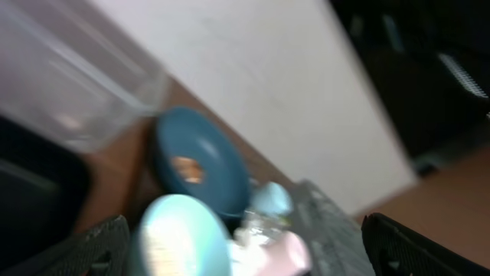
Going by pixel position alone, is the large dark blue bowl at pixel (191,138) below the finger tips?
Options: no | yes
no
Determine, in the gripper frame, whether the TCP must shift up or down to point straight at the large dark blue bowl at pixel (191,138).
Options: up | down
down
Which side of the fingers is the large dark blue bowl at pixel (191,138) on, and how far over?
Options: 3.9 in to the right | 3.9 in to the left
3.9 in to the left
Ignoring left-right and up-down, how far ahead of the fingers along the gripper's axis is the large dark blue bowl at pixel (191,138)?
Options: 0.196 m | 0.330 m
0.330 m
